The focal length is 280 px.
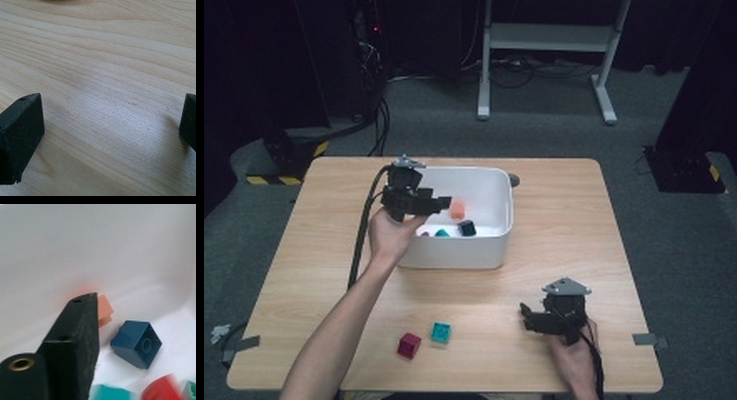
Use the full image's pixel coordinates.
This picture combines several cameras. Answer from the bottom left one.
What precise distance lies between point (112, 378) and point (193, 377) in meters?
0.079

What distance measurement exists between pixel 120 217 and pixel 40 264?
69 mm

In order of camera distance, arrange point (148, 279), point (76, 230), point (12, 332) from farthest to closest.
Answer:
point (148, 279) → point (12, 332) → point (76, 230)

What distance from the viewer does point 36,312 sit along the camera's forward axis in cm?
24.5

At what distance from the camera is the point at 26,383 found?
6.3cm

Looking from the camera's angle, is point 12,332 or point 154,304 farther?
point 154,304

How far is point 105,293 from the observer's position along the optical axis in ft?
0.916

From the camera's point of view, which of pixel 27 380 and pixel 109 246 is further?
pixel 109 246

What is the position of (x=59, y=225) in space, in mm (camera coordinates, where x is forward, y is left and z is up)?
(185, 24, 50)

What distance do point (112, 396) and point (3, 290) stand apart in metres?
0.113

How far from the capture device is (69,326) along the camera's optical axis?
0.262ft

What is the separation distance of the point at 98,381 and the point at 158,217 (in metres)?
0.153

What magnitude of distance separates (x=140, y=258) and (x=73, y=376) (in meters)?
0.203

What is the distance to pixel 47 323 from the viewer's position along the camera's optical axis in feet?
0.877

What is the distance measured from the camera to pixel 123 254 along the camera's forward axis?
246 millimetres

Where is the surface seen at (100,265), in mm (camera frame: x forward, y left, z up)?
(243, -3, 31)

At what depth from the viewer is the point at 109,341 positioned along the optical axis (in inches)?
10.71

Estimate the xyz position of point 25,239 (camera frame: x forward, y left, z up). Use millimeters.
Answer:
(179, 45, 39)

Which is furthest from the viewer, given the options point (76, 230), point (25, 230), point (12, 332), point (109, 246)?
point (12, 332)

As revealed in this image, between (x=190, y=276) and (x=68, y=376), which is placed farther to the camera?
(x=190, y=276)

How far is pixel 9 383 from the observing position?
0.209 feet

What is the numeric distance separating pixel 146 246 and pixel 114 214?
0.201ft

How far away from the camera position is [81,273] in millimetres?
237
